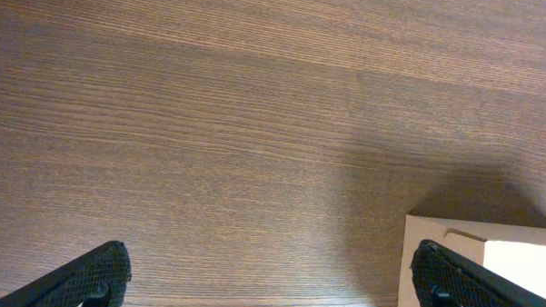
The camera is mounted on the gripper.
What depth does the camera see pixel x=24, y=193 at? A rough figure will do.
27 cm
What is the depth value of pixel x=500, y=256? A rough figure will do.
22 cm
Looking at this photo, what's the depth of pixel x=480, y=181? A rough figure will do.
33 cm
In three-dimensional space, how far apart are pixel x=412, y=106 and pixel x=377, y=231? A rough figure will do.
14 cm
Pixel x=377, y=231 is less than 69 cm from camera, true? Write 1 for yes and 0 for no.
1
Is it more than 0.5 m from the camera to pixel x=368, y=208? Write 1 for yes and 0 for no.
0
